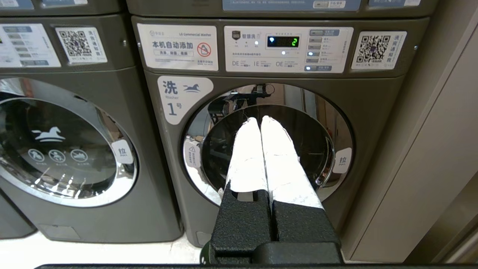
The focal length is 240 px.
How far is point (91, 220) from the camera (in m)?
1.034
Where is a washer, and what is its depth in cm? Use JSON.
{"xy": [85, 182], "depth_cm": 91.2}
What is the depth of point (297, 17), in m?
0.512
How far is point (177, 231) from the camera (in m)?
1.138
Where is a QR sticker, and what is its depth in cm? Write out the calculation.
Location: (80, 40)
Opposite edges: (80, 27), (81, 62)
Apparent size = √((81 - 80)² + (62 - 27)²) = 35 px
Real size ≈ 8.8 cm
Distance from the camera = focal length · real size / apparent size = 240 · 8.8 / 35 = 60.3 cm
